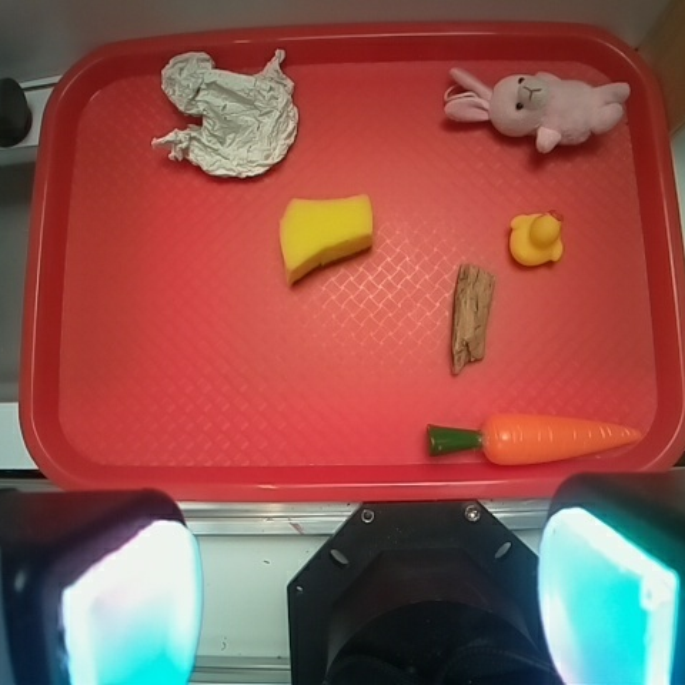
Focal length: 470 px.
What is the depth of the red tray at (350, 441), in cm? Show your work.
Actual span ≈ 41.1 cm
Opposite edges: (30, 266), (681, 258)
Apparent span = sqrt((681 - 30)^2 + (266 - 258)^2) = 651 px
Depth = focal length * actual span / apparent span = 470 * 41.1 / 651 = 29.7 cm
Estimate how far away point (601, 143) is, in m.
0.305
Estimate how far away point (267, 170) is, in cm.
30.8
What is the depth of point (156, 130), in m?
0.315
